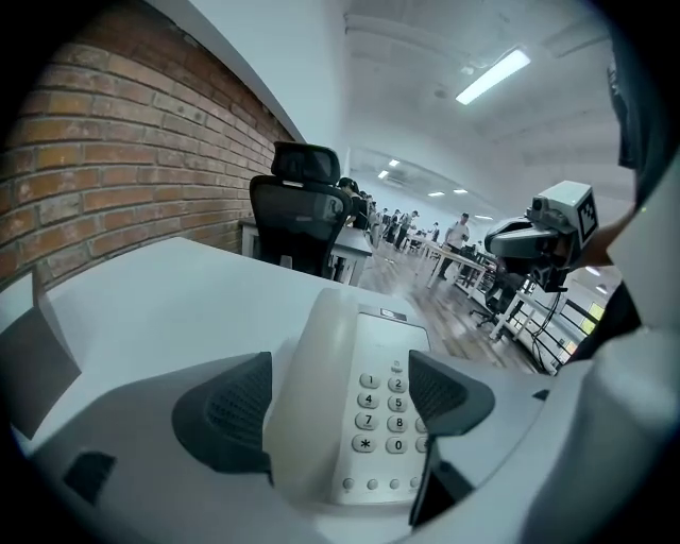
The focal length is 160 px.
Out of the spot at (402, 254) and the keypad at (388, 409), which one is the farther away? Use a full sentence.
Of the pair the spot at (402, 254) and the keypad at (388, 409), the one farther out is the spot at (402, 254).
